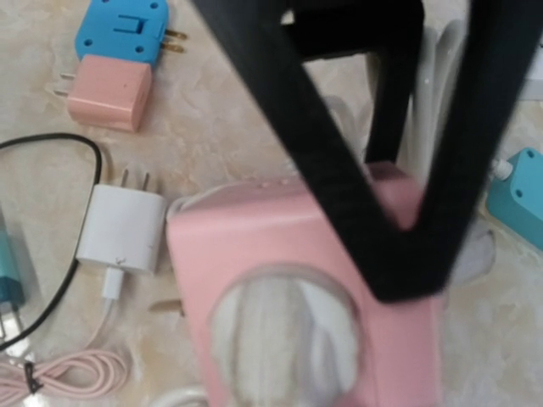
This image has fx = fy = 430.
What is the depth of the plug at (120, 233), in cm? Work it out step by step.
True size: about 6.0 cm
Opposite edges: (109, 297), (129, 189)
Size in pixels = sqrt((129 - 109)^2 + (297 - 189)^2) = 110 px
Depth = focal length * true size / size in pixels = 430 * 6.0 / 110 = 23.5 cm
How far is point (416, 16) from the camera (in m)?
0.136
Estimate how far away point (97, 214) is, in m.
0.225
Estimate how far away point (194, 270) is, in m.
0.096
